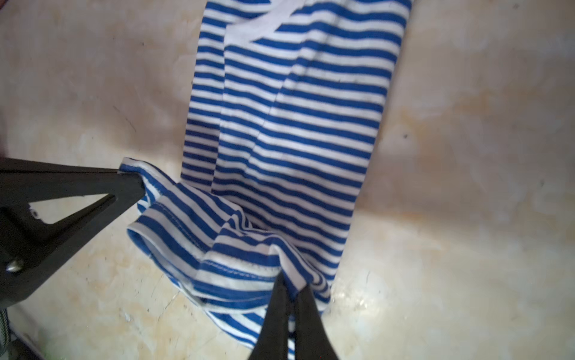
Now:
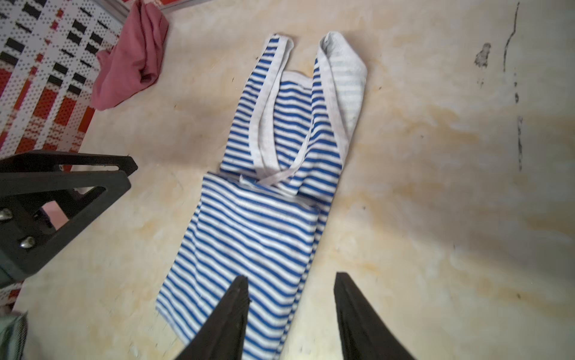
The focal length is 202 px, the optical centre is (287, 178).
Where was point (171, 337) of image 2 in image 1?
[163, 301]
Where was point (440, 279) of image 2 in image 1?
[511, 227]
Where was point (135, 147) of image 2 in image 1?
[51, 72]
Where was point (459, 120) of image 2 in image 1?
out of view
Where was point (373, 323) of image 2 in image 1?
on the gripper
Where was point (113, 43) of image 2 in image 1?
out of view
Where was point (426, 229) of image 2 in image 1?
[501, 161]
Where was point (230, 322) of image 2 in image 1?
on the gripper
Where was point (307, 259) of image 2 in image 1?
moved
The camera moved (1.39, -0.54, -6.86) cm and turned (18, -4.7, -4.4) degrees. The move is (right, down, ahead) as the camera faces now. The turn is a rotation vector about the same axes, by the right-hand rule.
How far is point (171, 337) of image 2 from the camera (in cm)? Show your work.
Match in image 1: (163, 301)
Lens distortion: small, but non-square pixels can throw off triangulation
Depth ≈ 25.0 cm
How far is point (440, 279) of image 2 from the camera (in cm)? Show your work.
Match in image 1: (511, 227)
Lens distortion: small, but non-square pixels can throw off triangulation
Depth ≈ 15.8 cm
